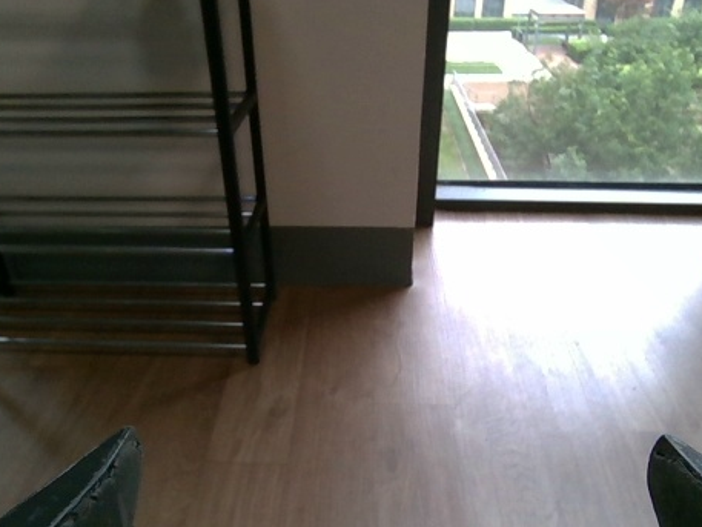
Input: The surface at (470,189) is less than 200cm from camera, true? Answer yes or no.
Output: Yes.
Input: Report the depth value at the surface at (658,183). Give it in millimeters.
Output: I'd say 1463mm.
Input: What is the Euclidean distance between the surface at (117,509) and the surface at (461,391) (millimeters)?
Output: Around 837mm, point to point.
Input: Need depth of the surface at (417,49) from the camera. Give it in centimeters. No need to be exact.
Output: 95cm from the camera.
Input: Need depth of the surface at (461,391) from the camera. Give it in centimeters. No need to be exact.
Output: Maybe 88cm.
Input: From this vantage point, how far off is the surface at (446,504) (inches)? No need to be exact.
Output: That's 28in.
